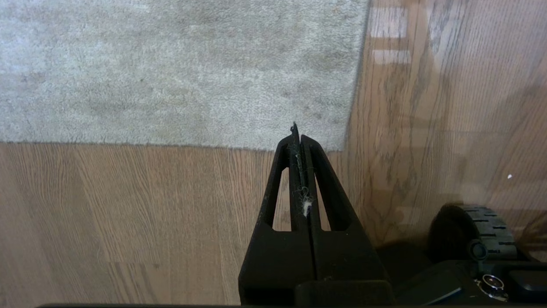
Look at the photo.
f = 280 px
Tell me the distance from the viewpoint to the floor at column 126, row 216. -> 56.7 centimeters, roughly.
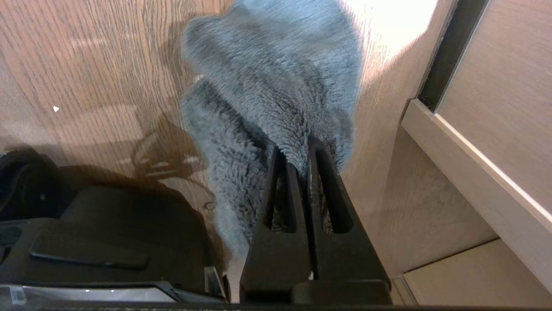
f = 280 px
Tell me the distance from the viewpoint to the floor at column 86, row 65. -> 37.2 centimeters, roughly.
